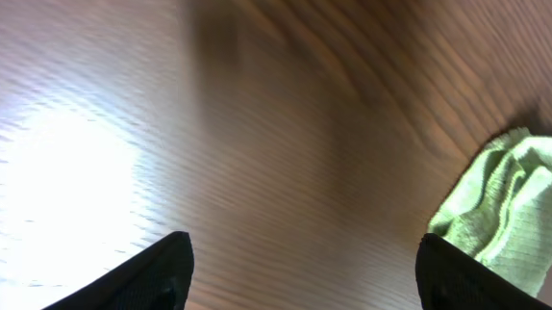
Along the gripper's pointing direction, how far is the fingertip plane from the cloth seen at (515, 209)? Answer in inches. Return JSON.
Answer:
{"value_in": 5.8}
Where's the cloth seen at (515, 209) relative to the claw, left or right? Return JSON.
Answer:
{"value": "right"}
